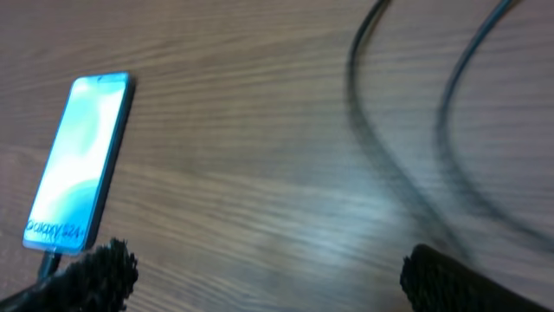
Input: How far should the hand move laterally to line up with the phone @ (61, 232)?
Output: 0.174 m left.
